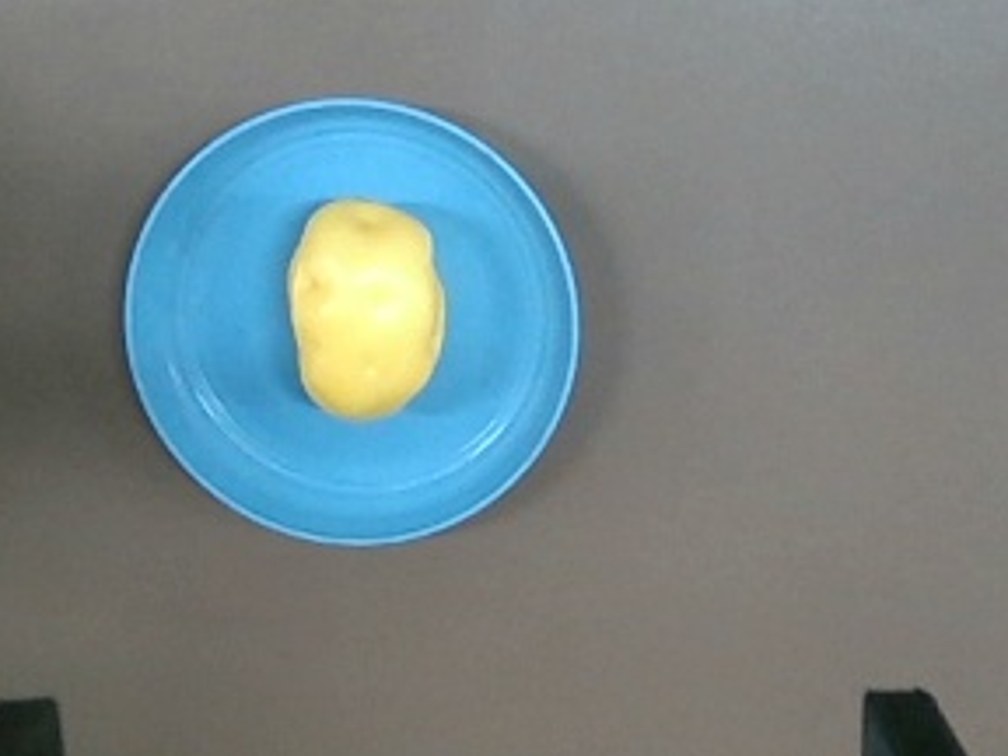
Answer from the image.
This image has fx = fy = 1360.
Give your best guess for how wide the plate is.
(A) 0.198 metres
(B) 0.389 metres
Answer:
A
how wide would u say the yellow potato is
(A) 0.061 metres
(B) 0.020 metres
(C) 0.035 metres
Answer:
A
